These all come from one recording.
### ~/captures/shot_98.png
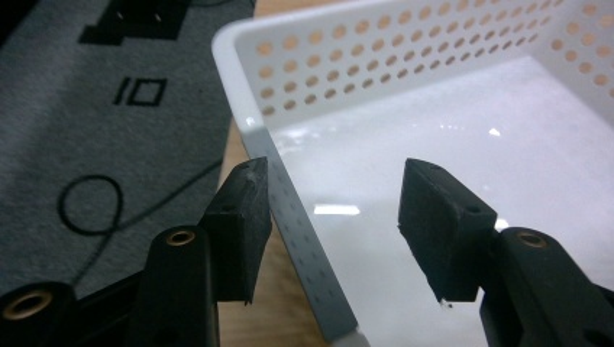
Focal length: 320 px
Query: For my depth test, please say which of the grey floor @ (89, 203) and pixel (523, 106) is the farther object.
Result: The grey floor @ (89, 203)
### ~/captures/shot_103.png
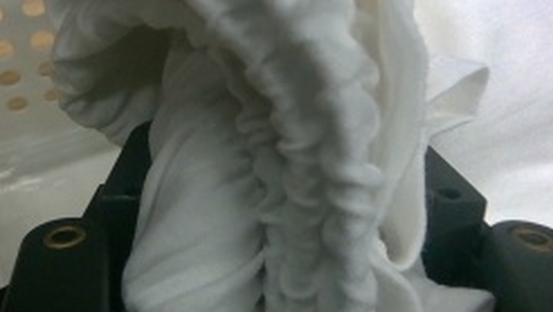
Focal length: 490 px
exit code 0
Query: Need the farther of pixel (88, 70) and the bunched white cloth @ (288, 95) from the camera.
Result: Pixel (88, 70)
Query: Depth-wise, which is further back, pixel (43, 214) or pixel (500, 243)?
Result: Pixel (43, 214)
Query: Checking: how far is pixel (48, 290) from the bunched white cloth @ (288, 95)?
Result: 3.9 cm
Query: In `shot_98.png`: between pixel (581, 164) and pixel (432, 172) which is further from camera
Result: Pixel (581, 164)
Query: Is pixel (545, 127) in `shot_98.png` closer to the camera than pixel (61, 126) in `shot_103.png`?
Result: No
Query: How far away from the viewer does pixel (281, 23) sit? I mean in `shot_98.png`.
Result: 16.8 cm
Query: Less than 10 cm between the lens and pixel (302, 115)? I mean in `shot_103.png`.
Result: Yes
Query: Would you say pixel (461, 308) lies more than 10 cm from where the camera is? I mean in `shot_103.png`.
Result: No
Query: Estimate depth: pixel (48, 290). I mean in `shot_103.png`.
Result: 6.0 cm
